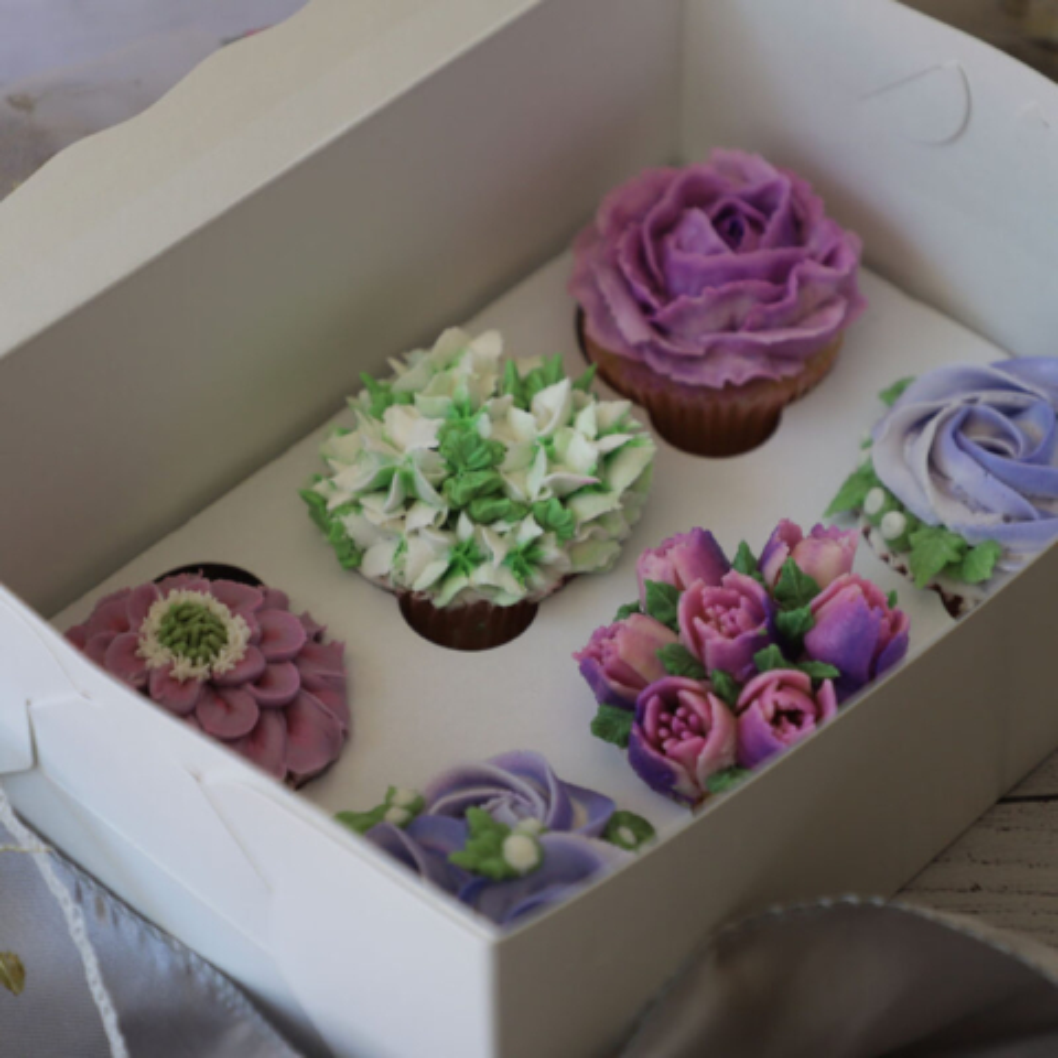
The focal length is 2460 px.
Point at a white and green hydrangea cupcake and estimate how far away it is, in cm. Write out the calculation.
Pixel: (479, 488)
Endpoints: (320, 523), (651, 444)
Size in the image = √((651 − 320)² + (523 − 444)²) = 340 px
Real size ≈ 7.5 cm
Depth = focal length × real size / size in the image = 2460 × 7.5 / 340 = 54.3 cm
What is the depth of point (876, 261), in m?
0.61
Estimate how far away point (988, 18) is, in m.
0.62
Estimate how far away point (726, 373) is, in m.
0.57
